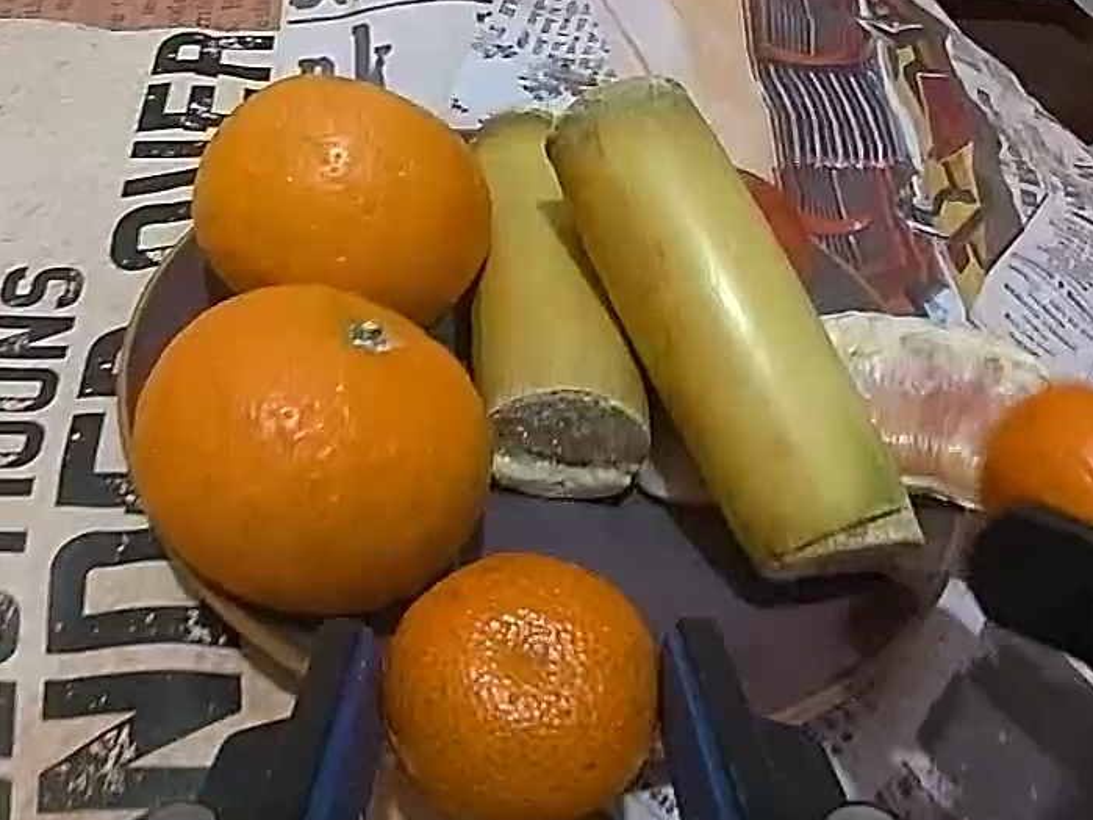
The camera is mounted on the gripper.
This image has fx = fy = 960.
Question: How far should the jaws open to grab the large orange seen at (x=310, y=442), in millimeters? A rough figure will do.
Answer: 61 mm

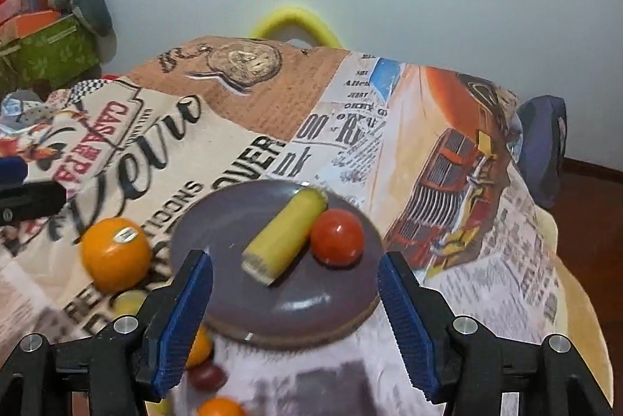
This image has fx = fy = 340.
Question: How far should the jaws open to grab the red tomato seen at (x=337, y=234), in millimeters? A rough figure will do.
Answer: 48 mm

